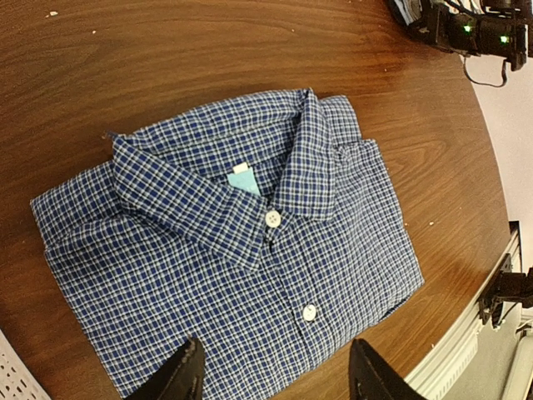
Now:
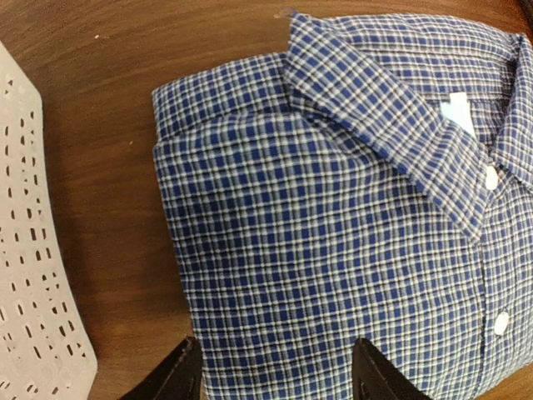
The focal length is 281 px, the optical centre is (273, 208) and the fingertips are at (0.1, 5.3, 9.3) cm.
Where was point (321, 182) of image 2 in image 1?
[149, 255]
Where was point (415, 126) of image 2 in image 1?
[205, 202]
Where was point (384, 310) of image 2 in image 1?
[218, 333]
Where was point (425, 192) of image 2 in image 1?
[210, 251]
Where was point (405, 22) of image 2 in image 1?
[196, 118]
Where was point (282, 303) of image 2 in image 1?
[155, 344]
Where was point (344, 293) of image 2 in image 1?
[190, 329]
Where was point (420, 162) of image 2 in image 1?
[206, 231]
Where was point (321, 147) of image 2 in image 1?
[143, 235]
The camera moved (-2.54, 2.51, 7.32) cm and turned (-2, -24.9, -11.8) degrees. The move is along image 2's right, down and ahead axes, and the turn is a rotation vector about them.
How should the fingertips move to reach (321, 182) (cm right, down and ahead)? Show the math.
In image 1: (149, 255)
Lens distortion: too large to triangulate
Estimated depth ≈ 11.0 cm
Right of the camera = (x - centre x) * depth / focal length = (321 - 273) * 11.0 / 281 = 1.9 cm
Down from the camera = (y - centre y) * depth / focal length = (182 - 208) * 11.0 / 281 = -1.0 cm
Offset = (right, down, depth) - fingertips = (1.9, -1.0, 11.0) - (0.1, 5.3, 9.3) = (1.8, -6.3, 1.7) cm
If I closed now, would that point be between the fingertips? no
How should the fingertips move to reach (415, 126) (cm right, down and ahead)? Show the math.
In image 1: (205, 202)
Lens distortion: too large to triangulate
Estimated depth ≈ 10.7 cm
Right of the camera ≈ 6.2 cm
Down from the camera ≈ -3.5 cm
Offset = (right, down, depth) - fingertips = (6.2, -3.5, 10.7) - (0.1, 5.3, 9.3) = (6.1, -8.8, 1.4) cm
If I closed now, would that point be between the fingertips? no
